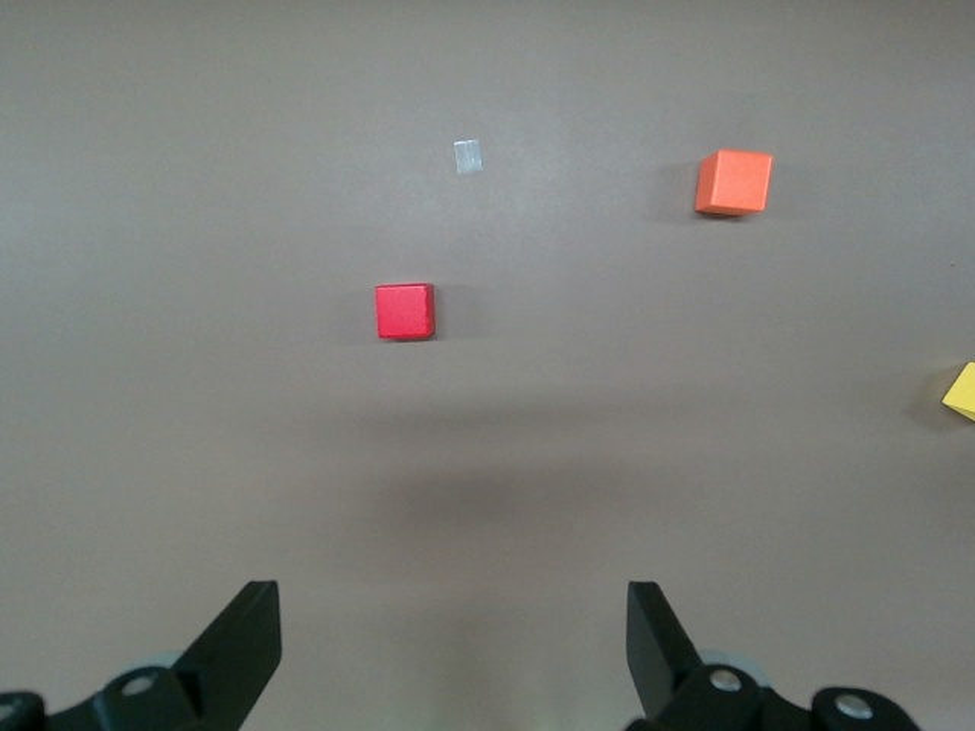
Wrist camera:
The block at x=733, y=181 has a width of six centimetres.
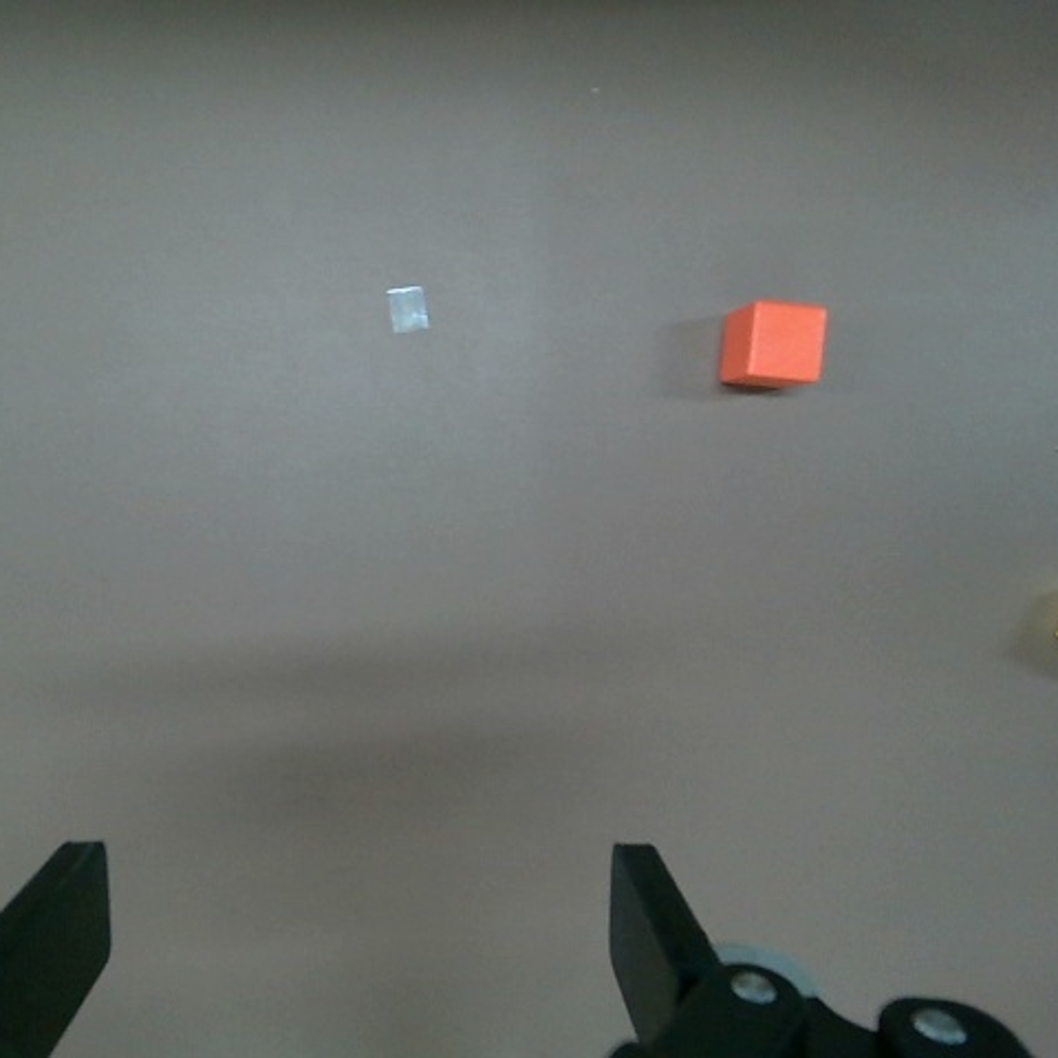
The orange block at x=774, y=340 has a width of six centimetres.
